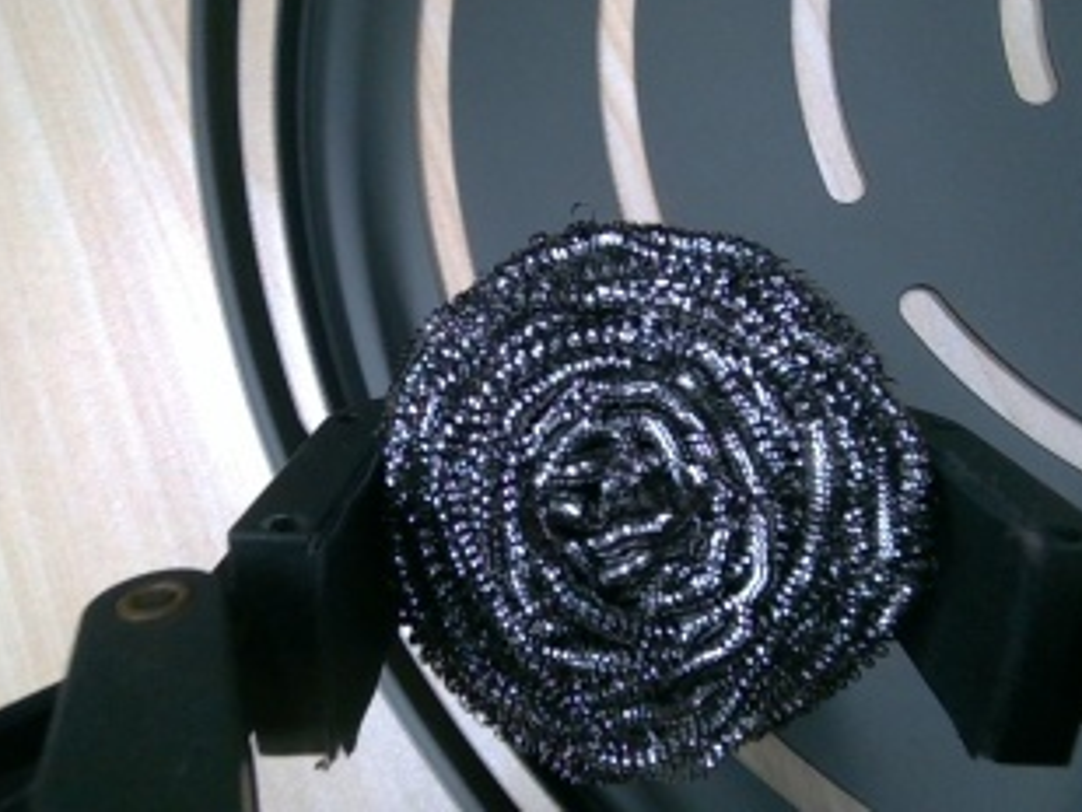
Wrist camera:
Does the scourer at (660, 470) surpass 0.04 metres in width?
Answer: Yes.
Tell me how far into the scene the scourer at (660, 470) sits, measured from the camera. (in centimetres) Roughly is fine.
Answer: 7
